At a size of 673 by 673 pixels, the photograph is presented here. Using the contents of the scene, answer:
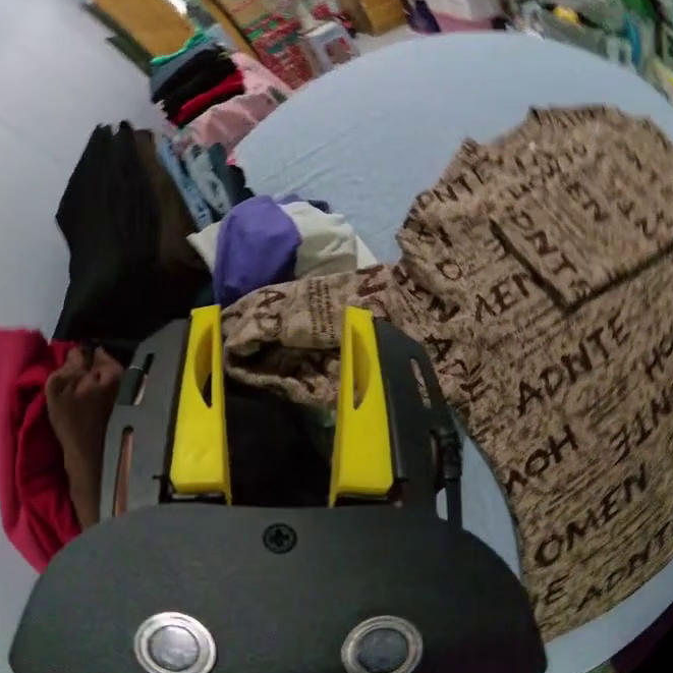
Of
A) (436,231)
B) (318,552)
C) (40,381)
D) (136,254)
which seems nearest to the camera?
(318,552)

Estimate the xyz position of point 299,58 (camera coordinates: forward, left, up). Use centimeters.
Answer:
(188.7, 19.7, 257.6)

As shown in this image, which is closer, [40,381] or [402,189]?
[40,381]

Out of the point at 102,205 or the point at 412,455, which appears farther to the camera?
the point at 102,205

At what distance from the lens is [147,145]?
0.330 m

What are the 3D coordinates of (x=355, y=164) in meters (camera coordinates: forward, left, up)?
(0.486, -0.048, 0.321)

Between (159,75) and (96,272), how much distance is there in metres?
1.476

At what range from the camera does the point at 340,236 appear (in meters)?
0.352

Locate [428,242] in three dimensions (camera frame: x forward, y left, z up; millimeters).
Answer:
(374, -128, 124)

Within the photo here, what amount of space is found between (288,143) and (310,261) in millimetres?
444

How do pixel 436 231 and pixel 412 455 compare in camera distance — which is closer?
pixel 412 455

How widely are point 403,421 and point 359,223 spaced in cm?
41.9

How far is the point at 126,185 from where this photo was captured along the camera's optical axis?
275 mm

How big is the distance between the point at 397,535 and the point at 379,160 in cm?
55.4

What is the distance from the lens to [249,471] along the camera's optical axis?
0.217 m

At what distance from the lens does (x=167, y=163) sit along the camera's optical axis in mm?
351

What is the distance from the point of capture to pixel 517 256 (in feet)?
1.067

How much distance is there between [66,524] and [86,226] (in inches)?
16.42

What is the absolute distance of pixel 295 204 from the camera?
1.365ft

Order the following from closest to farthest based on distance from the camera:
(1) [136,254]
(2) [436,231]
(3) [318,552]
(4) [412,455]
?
(3) [318,552] < (4) [412,455] < (1) [136,254] < (2) [436,231]

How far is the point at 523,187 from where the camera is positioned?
0.345 m

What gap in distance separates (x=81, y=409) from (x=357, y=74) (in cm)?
89.9

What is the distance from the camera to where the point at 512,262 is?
1.071 feet
